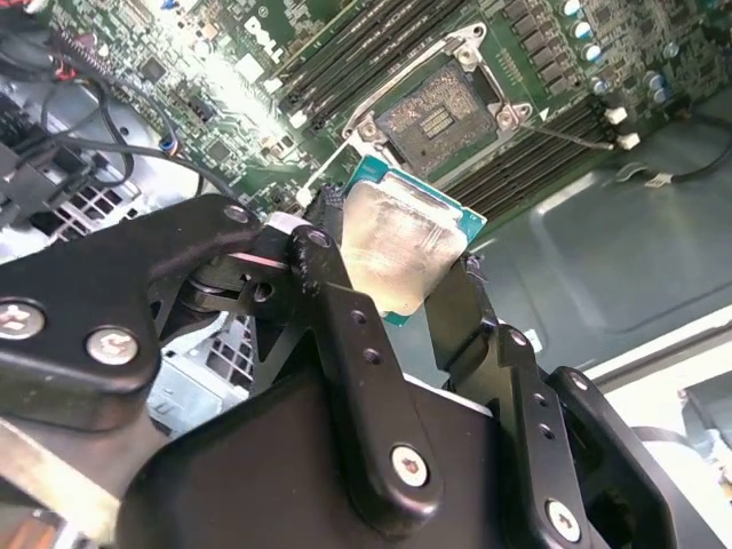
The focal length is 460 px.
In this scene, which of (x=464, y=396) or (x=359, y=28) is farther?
(x=359, y=28)

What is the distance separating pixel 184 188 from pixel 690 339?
31.2 centimetres

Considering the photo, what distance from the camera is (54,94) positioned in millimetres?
281

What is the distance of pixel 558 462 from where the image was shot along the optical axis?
78mm

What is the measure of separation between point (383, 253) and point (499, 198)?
0.189m

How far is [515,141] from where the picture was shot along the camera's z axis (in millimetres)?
288

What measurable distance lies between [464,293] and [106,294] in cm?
10.0

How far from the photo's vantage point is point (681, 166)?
0.255m

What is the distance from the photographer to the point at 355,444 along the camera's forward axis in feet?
0.207

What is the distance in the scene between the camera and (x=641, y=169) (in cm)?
27.3

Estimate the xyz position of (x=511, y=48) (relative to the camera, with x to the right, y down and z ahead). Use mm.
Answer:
(85, -128, 258)

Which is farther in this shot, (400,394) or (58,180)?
(58,180)

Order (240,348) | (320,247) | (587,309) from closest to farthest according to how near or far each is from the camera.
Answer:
(320,247) → (587,309) → (240,348)

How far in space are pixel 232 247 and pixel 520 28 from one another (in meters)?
0.228

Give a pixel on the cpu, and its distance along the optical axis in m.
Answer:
[400, 245], 0.146 m

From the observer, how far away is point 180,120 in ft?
0.936

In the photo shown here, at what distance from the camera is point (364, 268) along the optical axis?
151 mm

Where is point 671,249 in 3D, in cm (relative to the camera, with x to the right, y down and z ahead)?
(15.5, -1.1, 22.6)
